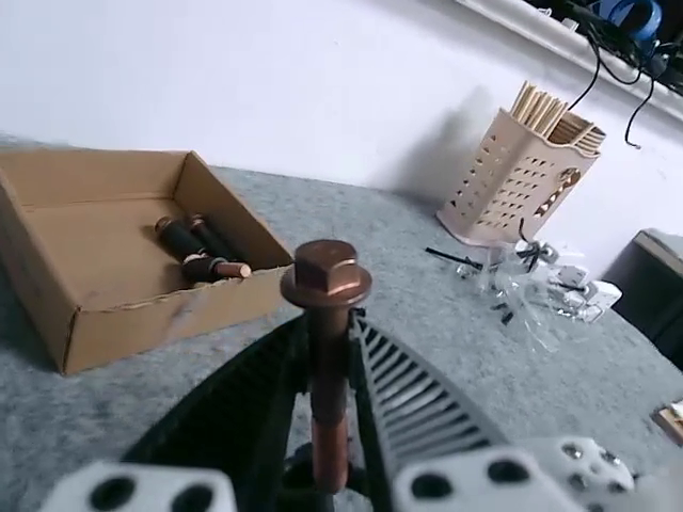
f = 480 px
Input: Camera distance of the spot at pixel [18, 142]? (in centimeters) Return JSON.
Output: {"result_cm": 40.3}
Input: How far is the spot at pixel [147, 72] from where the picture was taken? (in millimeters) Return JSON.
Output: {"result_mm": 425}
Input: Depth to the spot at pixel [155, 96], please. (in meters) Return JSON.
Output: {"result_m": 0.441}
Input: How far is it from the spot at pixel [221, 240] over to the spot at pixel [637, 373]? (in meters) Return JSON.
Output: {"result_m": 0.469}
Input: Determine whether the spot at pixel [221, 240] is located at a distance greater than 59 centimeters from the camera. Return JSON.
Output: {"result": false}
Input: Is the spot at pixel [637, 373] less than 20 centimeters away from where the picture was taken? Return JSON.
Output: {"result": false}
